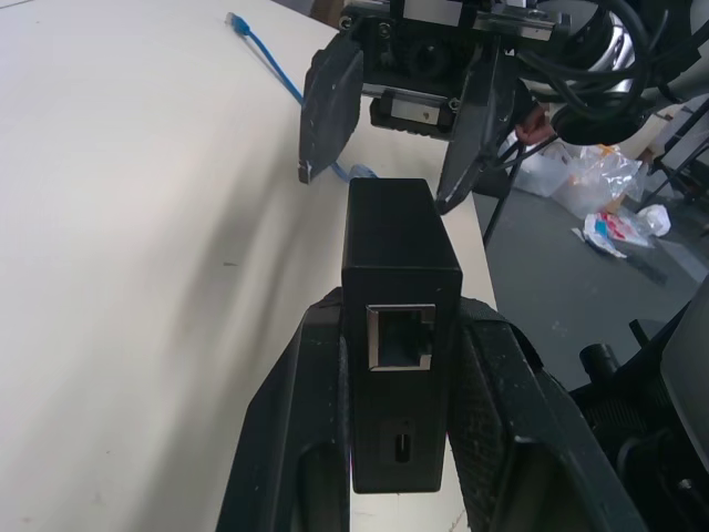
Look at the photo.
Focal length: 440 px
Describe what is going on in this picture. A gripper in the foreground holds a black box with a network-style socket on its end, next to a white tabletop. A second dark gripper with open fingers is just beyond it, and a blue cable lies on the table. Plastic bags and other clutter sit on the grey floor to the right.
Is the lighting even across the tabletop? No, the tabletop is bright in places but has soft shadows across it.
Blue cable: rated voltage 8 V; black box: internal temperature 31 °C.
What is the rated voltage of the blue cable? The blue cable is rated at 8 V.
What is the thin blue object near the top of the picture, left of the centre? It is a blue cable with a plug on its end.
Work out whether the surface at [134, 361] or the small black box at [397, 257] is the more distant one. surface at [134, 361]
